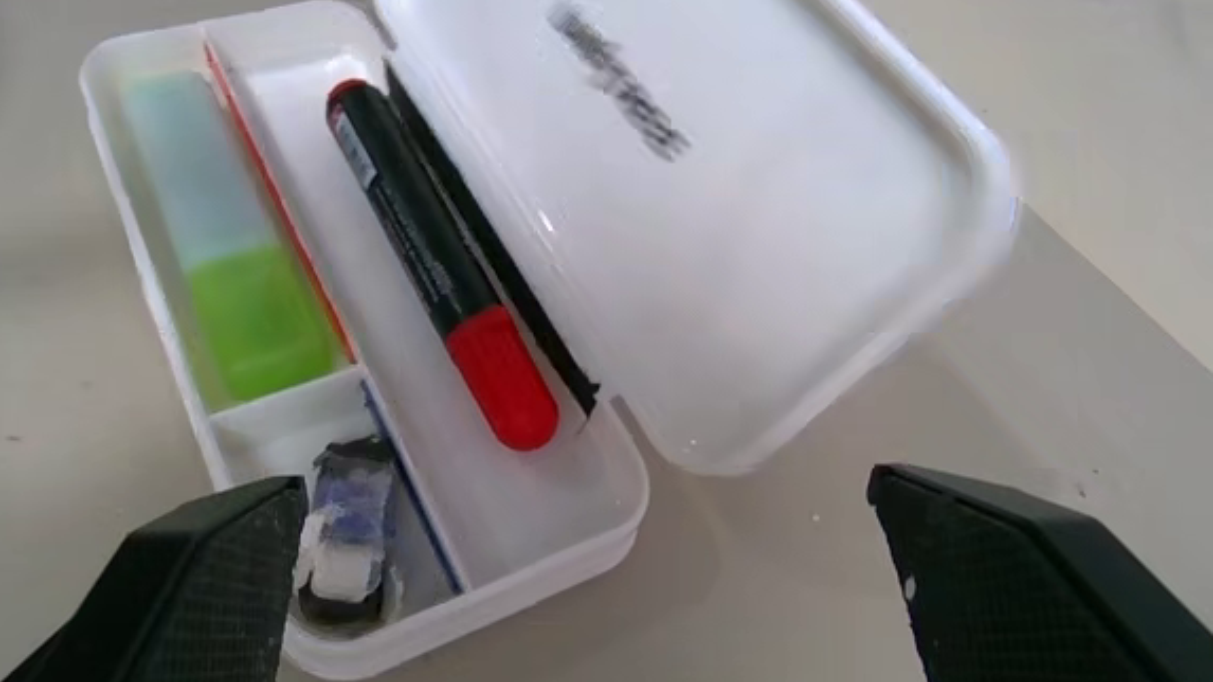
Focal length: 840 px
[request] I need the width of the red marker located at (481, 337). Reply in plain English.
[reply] Just about 0.7 inches.
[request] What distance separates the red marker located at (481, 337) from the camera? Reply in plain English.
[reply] That's 7.9 inches.
